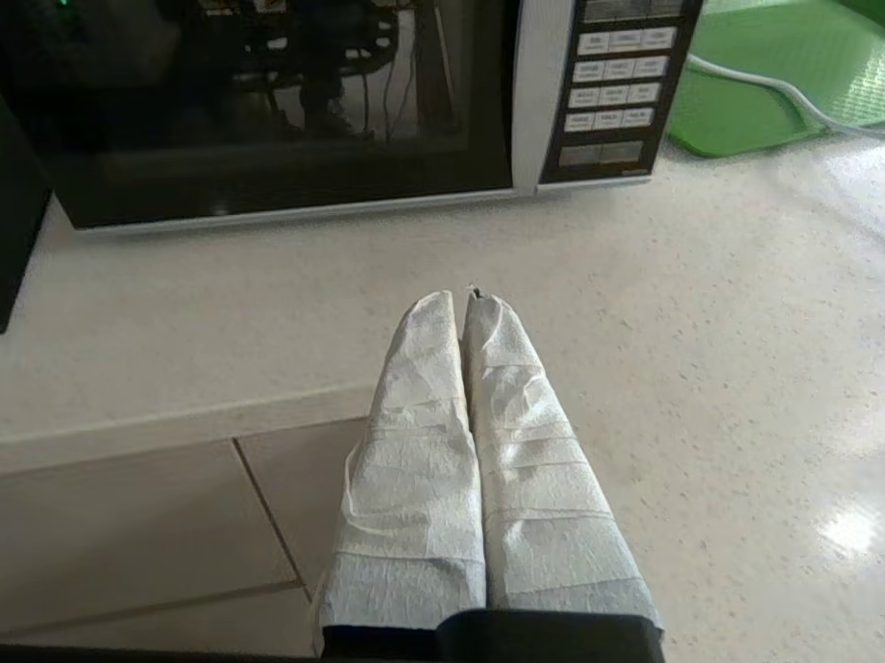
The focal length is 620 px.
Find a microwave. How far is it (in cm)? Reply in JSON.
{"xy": [212, 111], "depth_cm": 46.8}
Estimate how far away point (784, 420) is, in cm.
42.3
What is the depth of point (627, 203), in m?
0.567
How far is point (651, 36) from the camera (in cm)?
44.5
